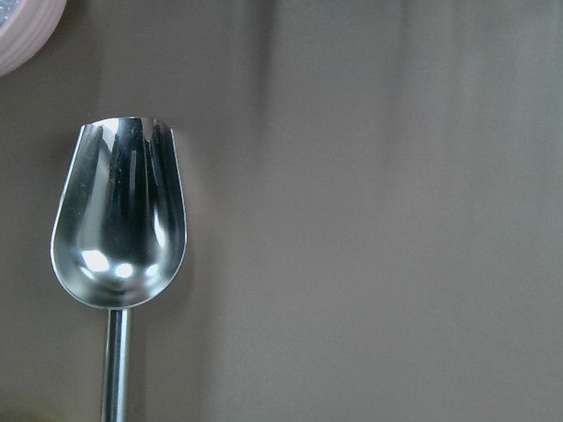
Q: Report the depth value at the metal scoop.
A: 32.3 cm
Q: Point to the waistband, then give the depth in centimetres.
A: I can't see the waistband here.
